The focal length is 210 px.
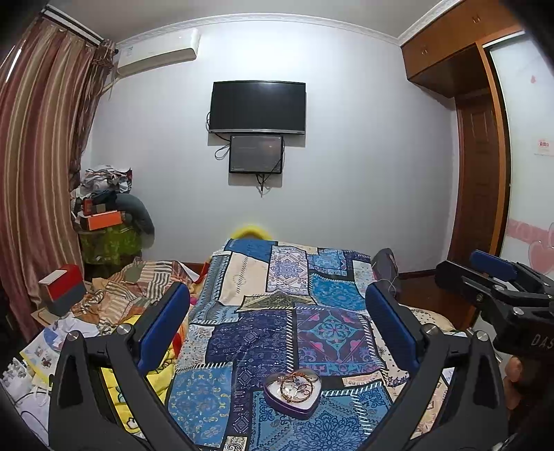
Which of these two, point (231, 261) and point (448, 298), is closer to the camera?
point (231, 261)

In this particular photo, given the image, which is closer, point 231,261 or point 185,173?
point 231,261

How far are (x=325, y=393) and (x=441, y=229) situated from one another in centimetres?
228.7

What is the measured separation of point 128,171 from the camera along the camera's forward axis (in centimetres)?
144.9

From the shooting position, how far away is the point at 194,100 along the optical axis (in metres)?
1.45

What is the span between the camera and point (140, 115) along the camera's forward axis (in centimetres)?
142.7

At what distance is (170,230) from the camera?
1661mm

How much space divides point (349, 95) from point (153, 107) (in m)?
1.70

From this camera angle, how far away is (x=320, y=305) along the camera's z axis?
60.3 cm

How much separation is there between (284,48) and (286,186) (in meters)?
1.25

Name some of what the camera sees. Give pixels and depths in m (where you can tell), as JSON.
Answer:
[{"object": "sticker", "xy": [544, 144]}, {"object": "blue patchwork quilt", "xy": [277, 295], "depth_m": 0.681}]

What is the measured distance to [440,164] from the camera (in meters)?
1.66

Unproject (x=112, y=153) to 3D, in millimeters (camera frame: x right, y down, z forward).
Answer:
(-1548, -654, 1468)

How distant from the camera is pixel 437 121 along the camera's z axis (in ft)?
5.12

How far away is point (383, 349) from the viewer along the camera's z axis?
406 millimetres

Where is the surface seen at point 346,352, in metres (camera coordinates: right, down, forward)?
(0.156, 0.294, 0.405)

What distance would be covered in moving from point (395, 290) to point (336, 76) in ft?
6.03

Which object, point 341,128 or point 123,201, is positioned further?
point 341,128
